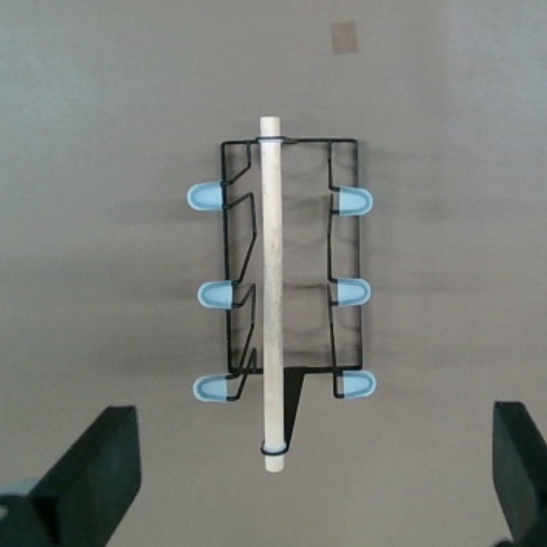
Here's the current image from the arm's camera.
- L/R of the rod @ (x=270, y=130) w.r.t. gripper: Left.
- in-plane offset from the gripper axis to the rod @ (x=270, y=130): 5 centimetres to the left and 8 centimetres up.
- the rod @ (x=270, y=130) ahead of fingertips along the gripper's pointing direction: 25 centimetres.
